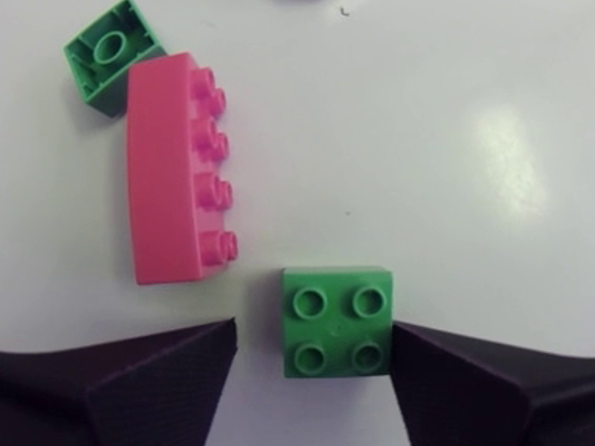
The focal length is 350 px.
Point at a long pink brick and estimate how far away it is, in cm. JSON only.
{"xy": [171, 172], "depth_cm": 8.4}
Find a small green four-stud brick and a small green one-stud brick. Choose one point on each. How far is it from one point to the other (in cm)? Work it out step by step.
Small green four-stud brick: at (338, 319), depth ≈ 10.6 cm
Small green one-stud brick: at (113, 53), depth ≈ 10.2 cm
Gap in the image plane ≈ 12.2 cm
Depth gap = 10.6 - 10.2 = 0.4 cm
Straight-line distance = √(gap in the image plane² + depth gap²) = √(12.2² + 0.4²) = 12.2 cm
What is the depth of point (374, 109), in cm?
11.5
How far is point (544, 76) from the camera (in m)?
0.114
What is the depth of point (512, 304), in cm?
11.4
